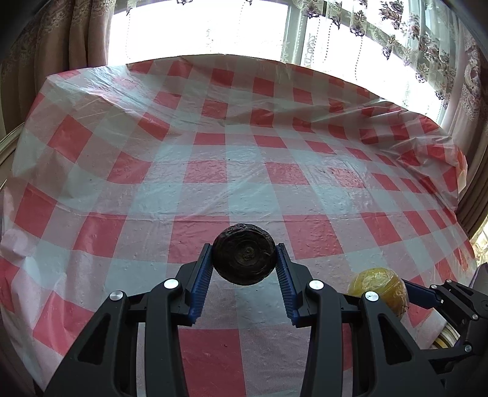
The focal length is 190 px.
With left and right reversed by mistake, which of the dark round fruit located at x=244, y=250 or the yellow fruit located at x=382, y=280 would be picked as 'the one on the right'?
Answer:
the dark round fruit
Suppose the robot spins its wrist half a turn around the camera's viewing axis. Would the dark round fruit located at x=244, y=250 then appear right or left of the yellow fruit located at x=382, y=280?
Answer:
right
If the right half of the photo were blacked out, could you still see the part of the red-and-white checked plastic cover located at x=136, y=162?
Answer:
yes
